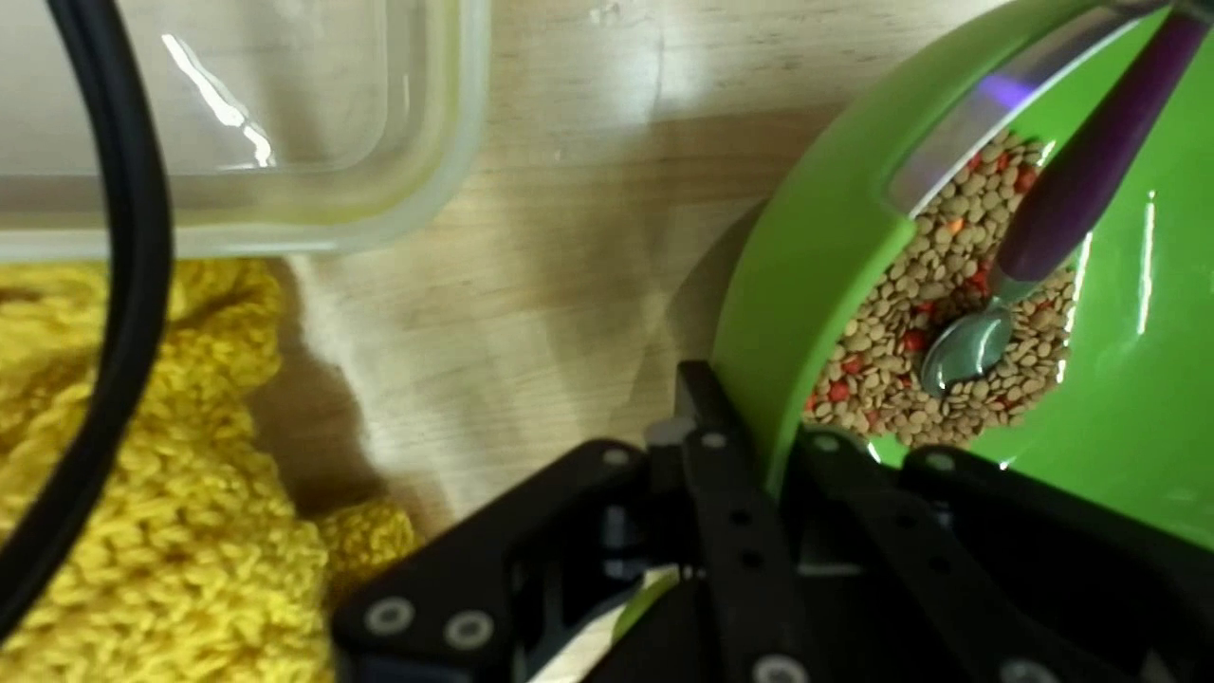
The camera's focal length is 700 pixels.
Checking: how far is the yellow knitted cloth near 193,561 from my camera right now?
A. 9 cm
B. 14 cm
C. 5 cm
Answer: B
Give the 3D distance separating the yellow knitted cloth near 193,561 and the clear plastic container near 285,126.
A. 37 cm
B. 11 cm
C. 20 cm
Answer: B
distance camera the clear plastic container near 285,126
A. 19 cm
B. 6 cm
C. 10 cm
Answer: A
